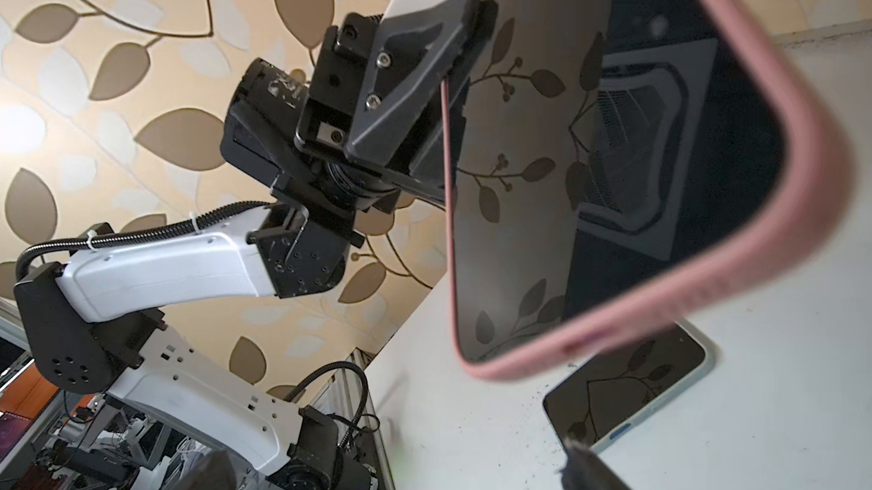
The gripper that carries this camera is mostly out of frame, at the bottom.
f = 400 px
Input: Check whether the pink-cased phone lies right of the TCP.
Output: Yes
Input: Where along the depth axis is the pink-cased phone, counting from the camera? Use a full sentence.
Output: In this image, the depth of the pink-cased phone is roughly 4 centimeters.
